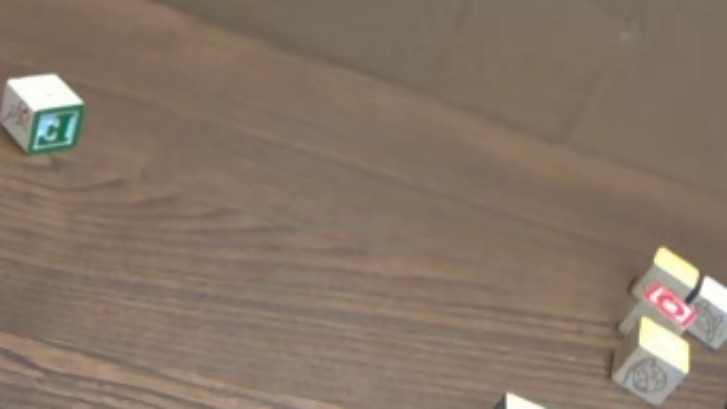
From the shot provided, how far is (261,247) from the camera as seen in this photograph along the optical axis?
0.382 m

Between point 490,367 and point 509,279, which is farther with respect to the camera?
point 509,279

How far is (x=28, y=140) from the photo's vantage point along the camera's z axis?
35.7cm

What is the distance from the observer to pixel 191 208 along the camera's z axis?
38.3 centimetres

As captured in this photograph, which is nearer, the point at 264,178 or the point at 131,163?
the point at 131,163

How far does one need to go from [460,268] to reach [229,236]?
14.8cm

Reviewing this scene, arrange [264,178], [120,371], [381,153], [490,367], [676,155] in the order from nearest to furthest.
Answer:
[120,371] < [490,367] < [264,178] < [381,153] < [676,155]

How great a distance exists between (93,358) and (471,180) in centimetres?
32.7

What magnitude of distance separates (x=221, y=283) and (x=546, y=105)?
1.360 feet

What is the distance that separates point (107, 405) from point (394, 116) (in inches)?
14.26

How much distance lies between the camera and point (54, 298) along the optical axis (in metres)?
0.300

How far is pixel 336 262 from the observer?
0.396 metres

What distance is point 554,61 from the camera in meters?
0.630

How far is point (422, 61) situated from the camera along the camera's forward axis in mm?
626

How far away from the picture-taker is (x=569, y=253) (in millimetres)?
506

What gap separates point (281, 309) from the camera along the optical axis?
0.350 metres

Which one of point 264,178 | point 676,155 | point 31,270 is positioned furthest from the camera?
point 676,155

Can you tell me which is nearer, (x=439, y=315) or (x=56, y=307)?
(x=56, y=307)

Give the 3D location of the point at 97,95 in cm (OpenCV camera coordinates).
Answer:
(-17.0, -7.0, 43.5)

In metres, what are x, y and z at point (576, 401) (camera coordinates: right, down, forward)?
(0.114, 0.105, 0.381)

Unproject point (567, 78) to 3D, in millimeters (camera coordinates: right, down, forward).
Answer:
(189, -117, 640)

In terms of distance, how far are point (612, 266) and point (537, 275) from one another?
0.274 feet

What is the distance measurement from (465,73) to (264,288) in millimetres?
354
